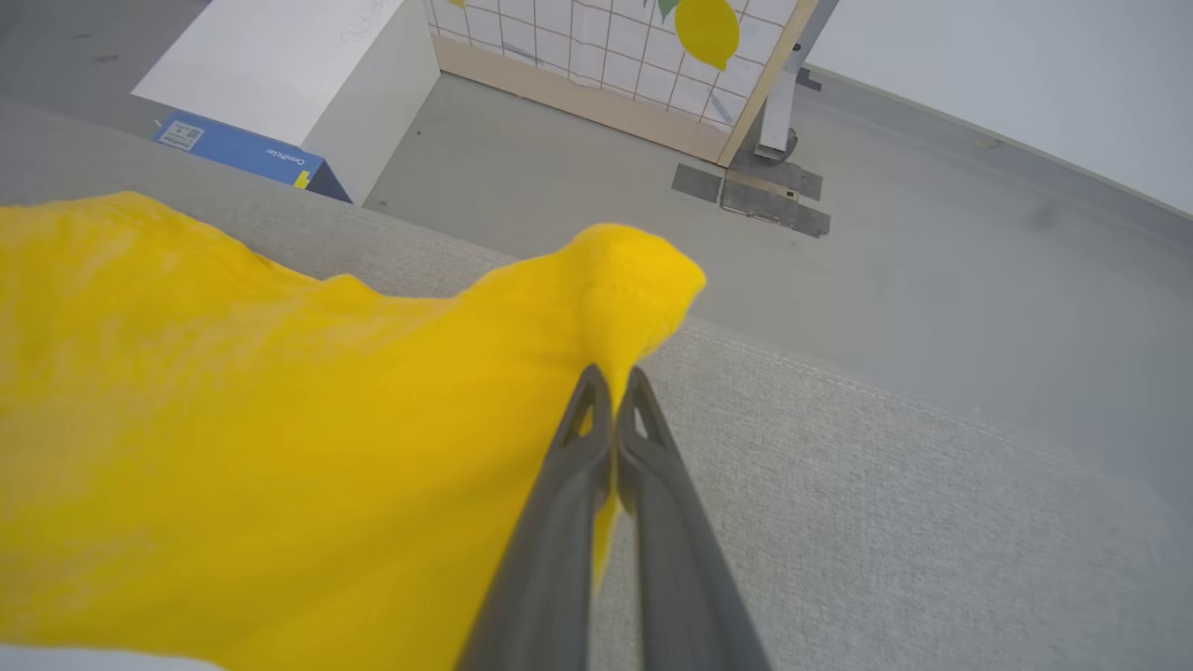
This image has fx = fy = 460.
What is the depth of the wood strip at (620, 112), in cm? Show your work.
Actual size ≈ 45.6 cm
Endpoints: (435, 50), (722, 147)
Size in pixels = √((722 - 435)² + (147 - 50)²) = 303 px
Distance from the camera = focal length × actual size / size in pixels = 460 × 45.6 / 303 = 69.2 cm
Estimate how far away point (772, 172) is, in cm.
73.1
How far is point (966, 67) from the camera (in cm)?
66.1
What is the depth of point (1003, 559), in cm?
21.7
